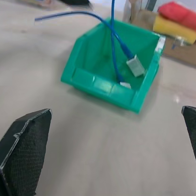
### I'm about to grab the small white coupler @ (136, 66). How wide is it (centimeters)? Tell me briefly.
Edge to edge, the small white coupler @ (136, 66) spans 2.1 cm.

### Longest visible extent of the small white coupler @ (136, 66) (centimeters)? Tell me briefly.
The true length of the small white coupler @ (136, 66), not its pixel size, is 3.4 cm.

